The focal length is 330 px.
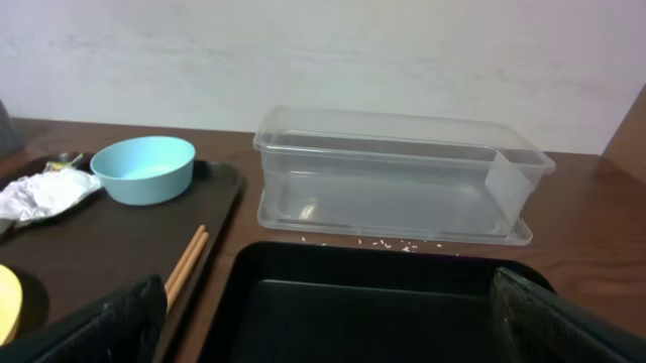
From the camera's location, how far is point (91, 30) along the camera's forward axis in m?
0.536

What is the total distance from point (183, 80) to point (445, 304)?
21.15 inches

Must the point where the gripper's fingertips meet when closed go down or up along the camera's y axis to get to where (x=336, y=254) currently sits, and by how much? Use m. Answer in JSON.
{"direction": "down", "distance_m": 0.034}

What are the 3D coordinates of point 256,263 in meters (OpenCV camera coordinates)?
(-0.058, 0.077, 0.302)

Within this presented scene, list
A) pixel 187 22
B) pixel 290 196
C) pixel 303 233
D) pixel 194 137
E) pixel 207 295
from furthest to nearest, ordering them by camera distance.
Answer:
pixel 194 137, pixel 187 22, pixel 290 196, pixel 303 233, pixel 207 295

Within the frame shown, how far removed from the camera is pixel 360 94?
1.904 feet

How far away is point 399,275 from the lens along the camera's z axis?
30.5 centimetres

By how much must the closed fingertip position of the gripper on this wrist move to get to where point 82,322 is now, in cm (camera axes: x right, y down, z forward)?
(-4.9, -0.6, -2.8)

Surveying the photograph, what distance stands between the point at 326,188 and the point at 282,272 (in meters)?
0.169

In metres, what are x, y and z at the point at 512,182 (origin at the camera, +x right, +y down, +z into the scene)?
(0.229, 0.002, 0.388)

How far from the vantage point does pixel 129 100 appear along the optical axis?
1.961ft

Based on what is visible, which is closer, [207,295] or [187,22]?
[207,295]

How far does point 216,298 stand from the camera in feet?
0.958

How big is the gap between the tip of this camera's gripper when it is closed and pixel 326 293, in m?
0.218

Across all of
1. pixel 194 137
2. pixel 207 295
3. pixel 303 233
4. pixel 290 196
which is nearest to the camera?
pixel 207 295

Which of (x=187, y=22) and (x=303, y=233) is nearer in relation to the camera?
(x=303, y=233)

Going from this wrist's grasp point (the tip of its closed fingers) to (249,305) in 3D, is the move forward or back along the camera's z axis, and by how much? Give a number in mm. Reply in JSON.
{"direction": "forward", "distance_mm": 192}

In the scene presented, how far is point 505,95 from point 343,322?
0.505 meters

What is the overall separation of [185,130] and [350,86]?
0.317 metres

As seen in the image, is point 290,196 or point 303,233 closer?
point 303,233

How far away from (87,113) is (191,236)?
435mm

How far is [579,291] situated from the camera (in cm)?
32.6

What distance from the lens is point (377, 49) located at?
0.541 m

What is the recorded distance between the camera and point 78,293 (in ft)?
0.938

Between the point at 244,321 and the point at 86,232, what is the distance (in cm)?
21.7

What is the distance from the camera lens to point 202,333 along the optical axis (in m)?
0.262

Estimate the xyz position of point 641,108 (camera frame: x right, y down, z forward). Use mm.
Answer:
(558, -125, 565)
